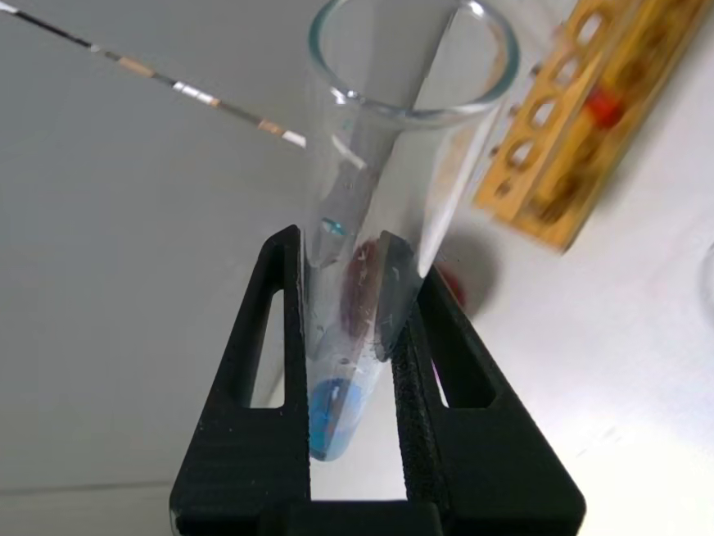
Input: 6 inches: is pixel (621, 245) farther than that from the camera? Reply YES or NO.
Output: YES
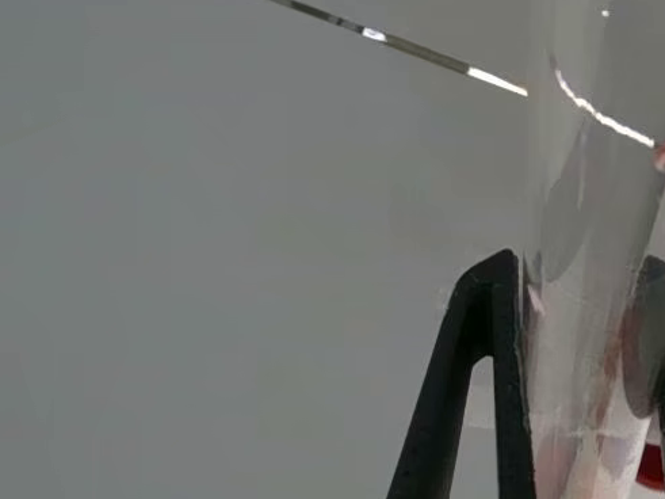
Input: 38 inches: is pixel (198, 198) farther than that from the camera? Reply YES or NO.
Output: NO
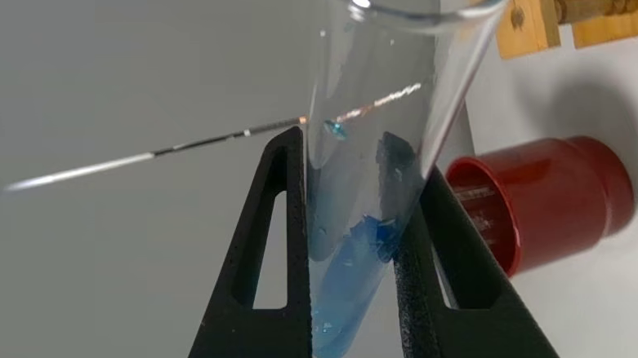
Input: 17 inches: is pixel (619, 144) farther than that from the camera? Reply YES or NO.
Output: NO
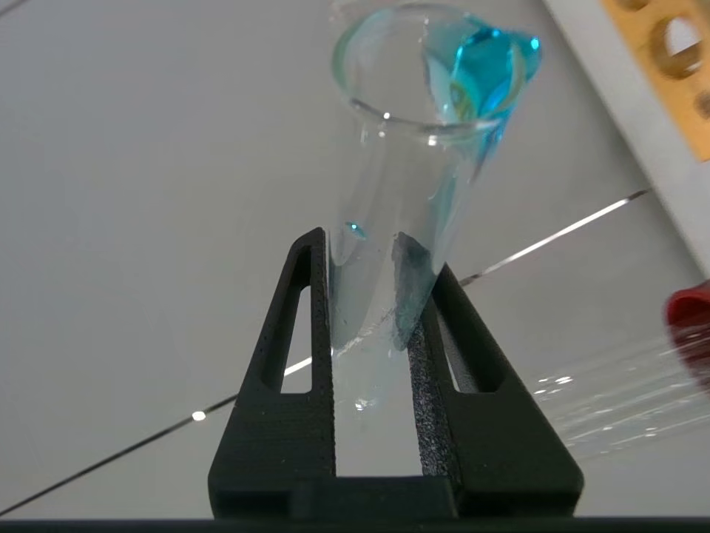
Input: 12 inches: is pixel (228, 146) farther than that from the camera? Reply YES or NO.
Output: YES
